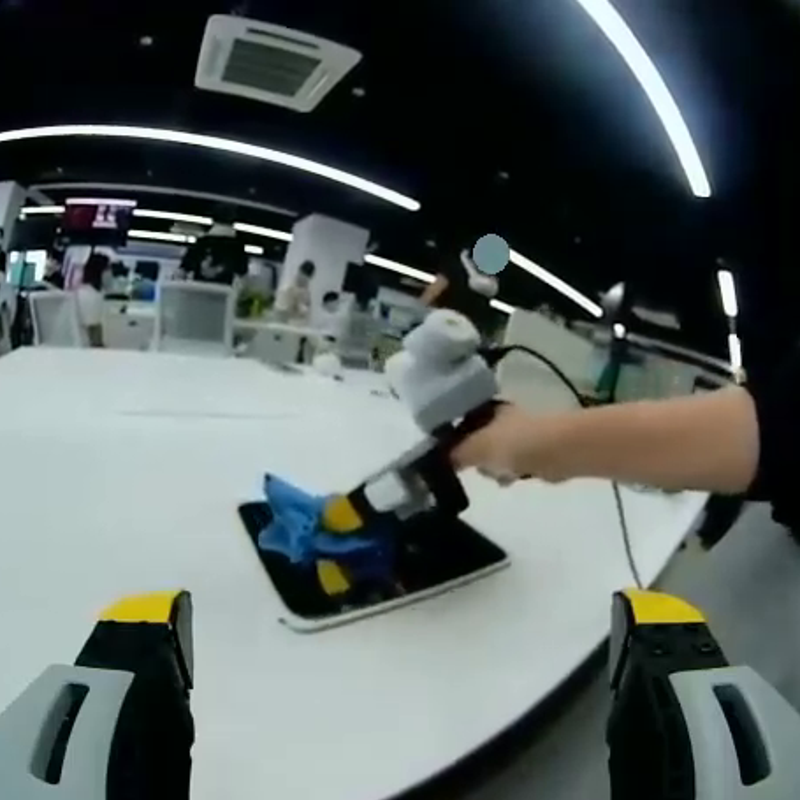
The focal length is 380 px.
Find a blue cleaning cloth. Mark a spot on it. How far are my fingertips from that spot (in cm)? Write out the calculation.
Where the fingertips would meet: pixel (386, 572), depth ≈ 12.4 cm
Blue cleaning cloth: pixel (294, 535), depth ≈ 29.2 cm
Forward = object depth - fingertip depth = 29.2 - 12.4 = 16.8 cm
Right of the fingertips ≈ -7.9 cm
Down from the fingertips ≈ 3.8 cm
Total distance = sqrt(forward^2 + right^2 + down^2) = sqrt(16.8^2 + (-7.9)^2 + 3.8^2) = 18.9 cm
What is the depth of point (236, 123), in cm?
270.9
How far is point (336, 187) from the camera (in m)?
4.49
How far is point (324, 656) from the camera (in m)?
0.20
